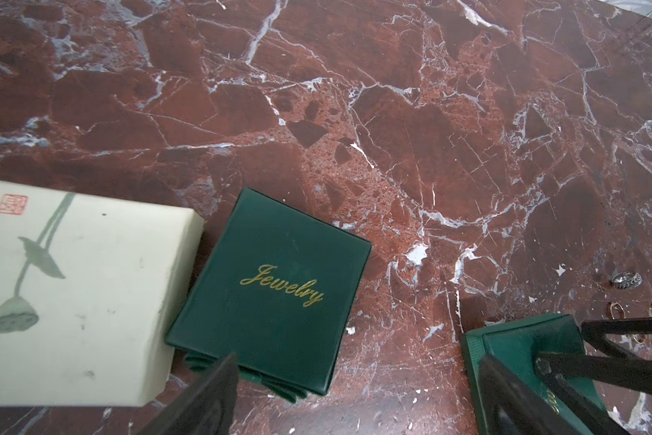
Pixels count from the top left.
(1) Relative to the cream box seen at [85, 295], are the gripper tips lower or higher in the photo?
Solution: Lower
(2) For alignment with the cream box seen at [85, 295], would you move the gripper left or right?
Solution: Left
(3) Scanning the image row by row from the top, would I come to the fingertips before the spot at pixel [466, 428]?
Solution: Yep
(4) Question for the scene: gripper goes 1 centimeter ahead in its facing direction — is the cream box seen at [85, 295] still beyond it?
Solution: Yep
